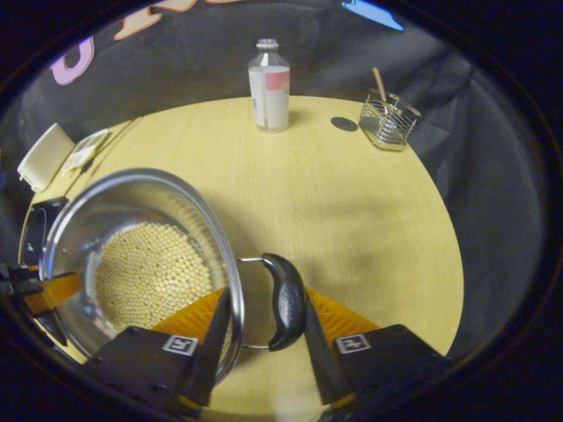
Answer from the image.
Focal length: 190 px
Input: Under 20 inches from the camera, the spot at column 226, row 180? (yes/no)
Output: yes
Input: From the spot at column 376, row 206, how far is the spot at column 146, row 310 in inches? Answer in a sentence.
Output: I'd say 12.6 inches.
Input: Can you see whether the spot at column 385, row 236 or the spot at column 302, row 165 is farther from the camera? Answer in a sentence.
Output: The spot at column 302, row 165 is further.
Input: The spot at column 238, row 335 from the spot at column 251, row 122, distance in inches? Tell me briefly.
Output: Just about 14.1 inches.
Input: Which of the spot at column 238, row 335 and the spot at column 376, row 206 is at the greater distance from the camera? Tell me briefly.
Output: Probably the spot at column 376, row 206.
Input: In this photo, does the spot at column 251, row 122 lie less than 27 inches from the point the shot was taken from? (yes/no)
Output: yes
